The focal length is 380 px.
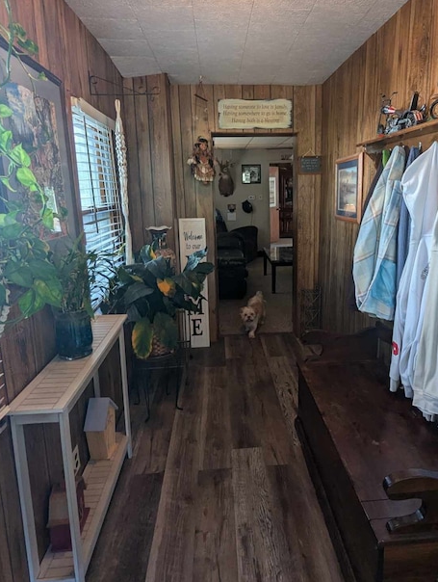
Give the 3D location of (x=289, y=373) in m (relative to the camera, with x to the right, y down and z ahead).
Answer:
(0.60, 0.67, 3.20)

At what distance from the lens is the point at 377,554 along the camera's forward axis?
48.3 inches

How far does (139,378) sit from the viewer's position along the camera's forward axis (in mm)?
3017

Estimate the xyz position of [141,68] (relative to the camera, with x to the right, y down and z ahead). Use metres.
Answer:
(-0.59, -1.73, 2.87)

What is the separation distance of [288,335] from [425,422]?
2.37 metres

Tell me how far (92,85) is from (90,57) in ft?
0.50

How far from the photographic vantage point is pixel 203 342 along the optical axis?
3.78 meters

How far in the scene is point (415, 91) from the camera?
67.4 inches

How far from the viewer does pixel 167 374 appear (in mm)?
3315

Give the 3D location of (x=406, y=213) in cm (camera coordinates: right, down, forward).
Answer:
(86, -35, 164)

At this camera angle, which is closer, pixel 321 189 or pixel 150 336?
pixel 150 336

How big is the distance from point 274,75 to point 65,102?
1899 mm

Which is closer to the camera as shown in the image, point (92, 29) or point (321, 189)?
point (92, 29)

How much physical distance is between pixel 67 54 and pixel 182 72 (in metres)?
1.30

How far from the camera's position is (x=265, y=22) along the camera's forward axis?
201 centimetres

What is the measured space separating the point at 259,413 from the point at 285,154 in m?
6.00

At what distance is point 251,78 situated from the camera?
3099mm

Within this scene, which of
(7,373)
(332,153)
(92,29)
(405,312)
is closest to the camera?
(7,373)

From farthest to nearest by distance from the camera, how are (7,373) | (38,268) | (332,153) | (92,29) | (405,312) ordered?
(332,153), (92,29), (405,312), (7,373), (38,268)

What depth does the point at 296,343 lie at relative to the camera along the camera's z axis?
12.4 ft

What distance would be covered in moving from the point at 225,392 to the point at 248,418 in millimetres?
384

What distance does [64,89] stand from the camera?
1.85m

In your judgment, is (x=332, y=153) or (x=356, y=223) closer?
(x=356, y=223)
